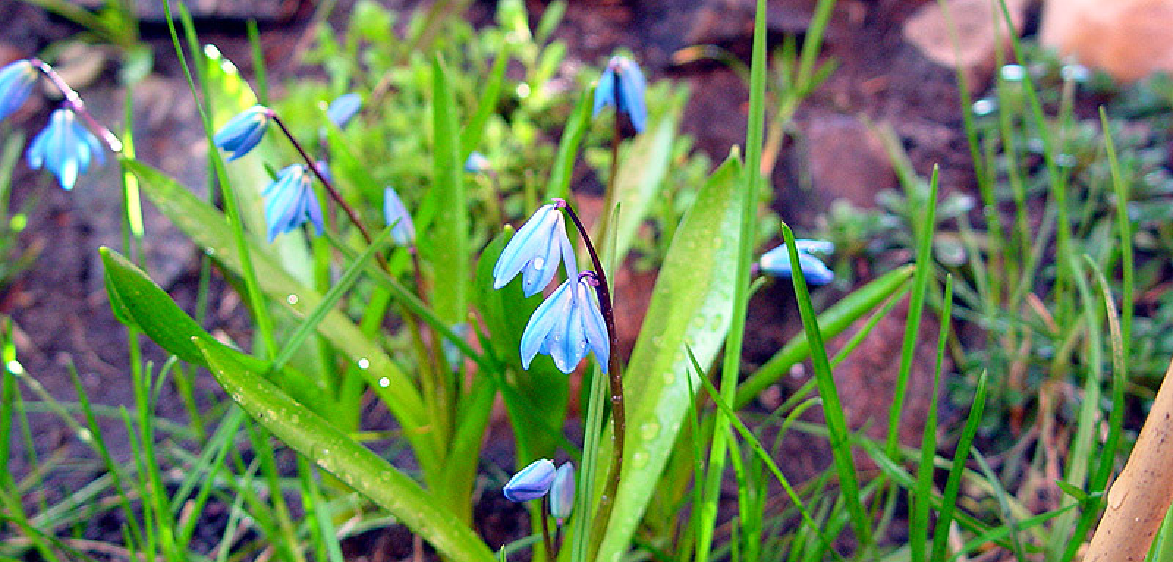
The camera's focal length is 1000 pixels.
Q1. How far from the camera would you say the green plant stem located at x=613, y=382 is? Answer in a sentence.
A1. The green plant stem located at x=613, y=382 appears at a camera distance of 20.8 cm.

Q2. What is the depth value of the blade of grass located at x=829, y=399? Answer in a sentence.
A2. The distance between the lens and the blade of grass located at x=829, y=399 is 22.1 cm.

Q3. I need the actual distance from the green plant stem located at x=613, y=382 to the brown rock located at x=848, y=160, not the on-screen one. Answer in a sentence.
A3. As the crow flies, the green plant stem located at x=613, y=382 to the brown rock located at x=848, y=160 is 25.5 cm.

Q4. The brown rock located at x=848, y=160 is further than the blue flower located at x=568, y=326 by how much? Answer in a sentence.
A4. Relative to the blue flower located at x=568, y=326, the brown rock located at x=848, y=160 is further back by 23.9 cm.

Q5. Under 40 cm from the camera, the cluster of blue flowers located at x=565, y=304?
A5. Yes

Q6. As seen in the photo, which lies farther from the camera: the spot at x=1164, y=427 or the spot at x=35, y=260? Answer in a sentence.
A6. Of the two, the spot at x=1164, y=427 and the spot at x=35, y=260, the farther is the spot at x=35, y=260.

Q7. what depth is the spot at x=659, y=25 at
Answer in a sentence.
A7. The spot at x=659, y=25 has a depth from the camera of 51.4 cm.

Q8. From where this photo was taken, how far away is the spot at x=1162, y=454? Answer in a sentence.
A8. The distance from the camera to the spot at x=1162, y=454 is 17.7 cm.

